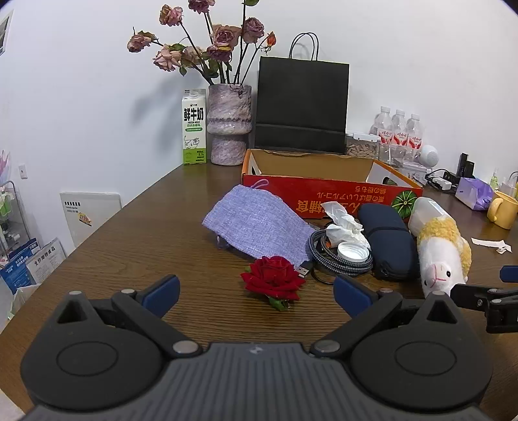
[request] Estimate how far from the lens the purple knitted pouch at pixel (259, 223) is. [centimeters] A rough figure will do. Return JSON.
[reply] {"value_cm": 30}
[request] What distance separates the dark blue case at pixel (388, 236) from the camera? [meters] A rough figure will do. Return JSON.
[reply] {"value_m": 0.28}
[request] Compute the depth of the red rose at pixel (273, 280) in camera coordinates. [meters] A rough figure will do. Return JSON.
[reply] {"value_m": 0.22}
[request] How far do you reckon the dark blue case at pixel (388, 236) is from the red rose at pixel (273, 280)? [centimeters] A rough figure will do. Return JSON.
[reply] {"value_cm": 17}
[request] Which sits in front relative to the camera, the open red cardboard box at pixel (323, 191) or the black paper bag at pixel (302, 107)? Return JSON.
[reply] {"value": "open red cardboard box"}
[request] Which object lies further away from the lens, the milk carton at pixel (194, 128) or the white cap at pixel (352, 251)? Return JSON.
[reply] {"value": "milk carton"}
